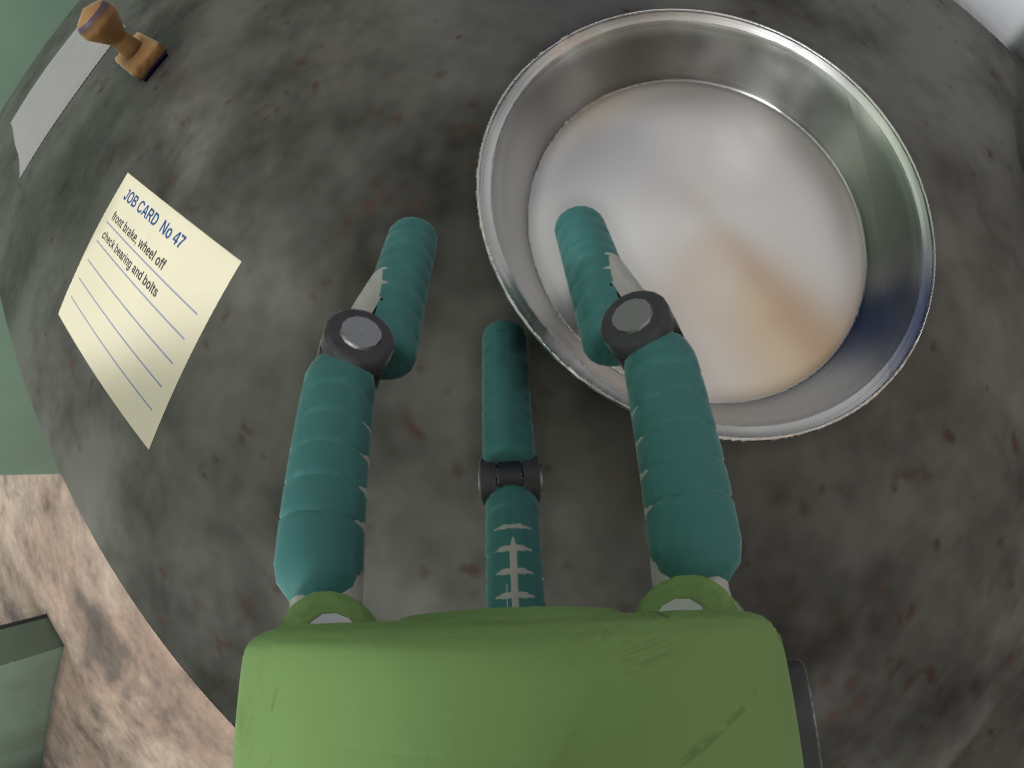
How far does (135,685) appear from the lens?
44.37 inches

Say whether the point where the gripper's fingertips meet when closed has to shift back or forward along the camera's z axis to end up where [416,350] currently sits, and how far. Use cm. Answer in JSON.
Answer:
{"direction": "back", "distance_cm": 3.1}

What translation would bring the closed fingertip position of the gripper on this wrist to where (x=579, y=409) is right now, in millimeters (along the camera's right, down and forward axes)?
(26, 33, 33)

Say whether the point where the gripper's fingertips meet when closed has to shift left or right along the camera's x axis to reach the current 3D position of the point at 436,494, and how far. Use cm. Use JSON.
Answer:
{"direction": "left", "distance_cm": 2.3}

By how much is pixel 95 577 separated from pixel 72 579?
217mm

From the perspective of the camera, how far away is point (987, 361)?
0.135 meters

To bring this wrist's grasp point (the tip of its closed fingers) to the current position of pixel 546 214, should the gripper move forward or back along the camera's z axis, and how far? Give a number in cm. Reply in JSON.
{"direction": "forward", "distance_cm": 3.0}

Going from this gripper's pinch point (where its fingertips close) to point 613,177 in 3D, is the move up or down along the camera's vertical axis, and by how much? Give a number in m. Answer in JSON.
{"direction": "up", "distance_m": 0.048}

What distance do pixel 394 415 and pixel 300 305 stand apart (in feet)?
0.206

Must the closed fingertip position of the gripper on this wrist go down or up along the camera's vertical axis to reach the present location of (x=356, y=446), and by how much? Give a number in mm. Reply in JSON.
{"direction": "down", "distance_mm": 34}

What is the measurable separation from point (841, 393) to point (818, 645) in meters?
0.102

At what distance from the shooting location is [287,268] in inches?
7.28

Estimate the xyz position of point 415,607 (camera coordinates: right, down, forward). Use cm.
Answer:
(-3.6, 8.3, 16.3)

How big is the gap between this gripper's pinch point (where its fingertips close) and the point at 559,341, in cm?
2.1

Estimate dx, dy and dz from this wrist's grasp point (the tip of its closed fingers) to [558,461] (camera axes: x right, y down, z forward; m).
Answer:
(0.019, 0.051, 0.033)

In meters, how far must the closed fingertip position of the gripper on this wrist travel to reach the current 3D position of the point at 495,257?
0.011

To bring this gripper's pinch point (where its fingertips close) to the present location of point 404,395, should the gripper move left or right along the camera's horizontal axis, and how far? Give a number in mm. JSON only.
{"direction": "left", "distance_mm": 36}

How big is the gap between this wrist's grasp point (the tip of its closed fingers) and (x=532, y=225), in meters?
0.044

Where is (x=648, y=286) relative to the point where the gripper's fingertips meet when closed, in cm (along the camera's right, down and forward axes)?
(4.8, -0.7, 2.2)

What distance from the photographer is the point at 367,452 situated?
0.251 ft
